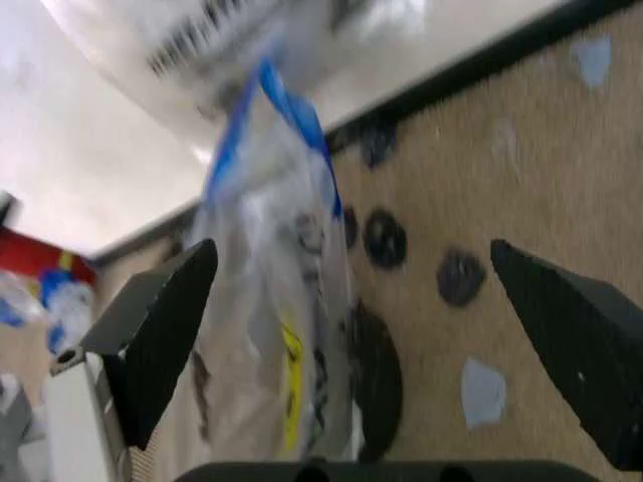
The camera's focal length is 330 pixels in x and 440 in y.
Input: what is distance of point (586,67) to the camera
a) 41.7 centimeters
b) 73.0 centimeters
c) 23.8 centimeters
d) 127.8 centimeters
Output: a
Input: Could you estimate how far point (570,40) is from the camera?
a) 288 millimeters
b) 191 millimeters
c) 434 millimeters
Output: c
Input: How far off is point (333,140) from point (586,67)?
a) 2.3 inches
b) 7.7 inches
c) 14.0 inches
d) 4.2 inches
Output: c
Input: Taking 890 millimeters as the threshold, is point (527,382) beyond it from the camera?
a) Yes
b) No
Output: b
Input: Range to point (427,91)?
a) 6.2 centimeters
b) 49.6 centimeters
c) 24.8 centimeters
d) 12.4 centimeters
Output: b
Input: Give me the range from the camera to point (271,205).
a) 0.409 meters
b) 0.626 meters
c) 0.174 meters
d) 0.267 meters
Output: d
